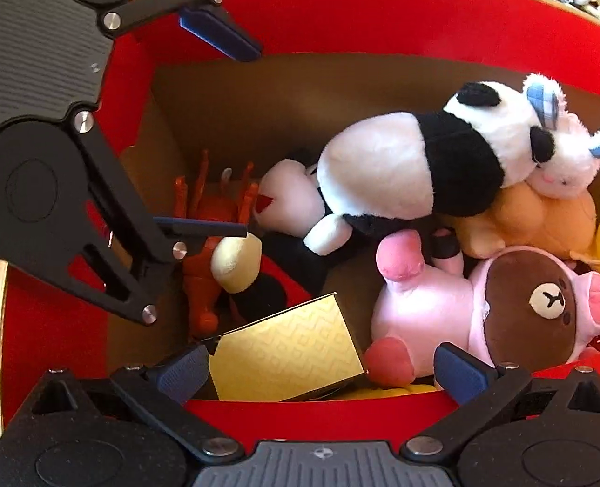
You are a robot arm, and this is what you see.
(1) How far back from the lens is the spot at pixel <257, 373>?
Solution: I'd estimate 0.190 m.
(2) How far back from the lens is the spot at pixel <287, 250>?
Solution: I'd estimate 0.264 m.
(3) How far back from the lens is the spot at pixel <353, 5>?
Solution: I'd estimate 0.178 m.
(4) How far back from the lens is the spot at pixel <502, 210>?
Solution: I'd estimate 0.226 m.
(5) How far back from the lens is the spot at pixel <322, 213>?
Solution: I'd estimate 0.259 m.
(6) How far back from the lens is the spot at pixel <138, 300>?
Solution: I'd estimate 0.110 m.
(7) Depth estimate for the spot at pixel <306, 270>, please.
Solution: Roughly 0.263 m from the viewpoint.
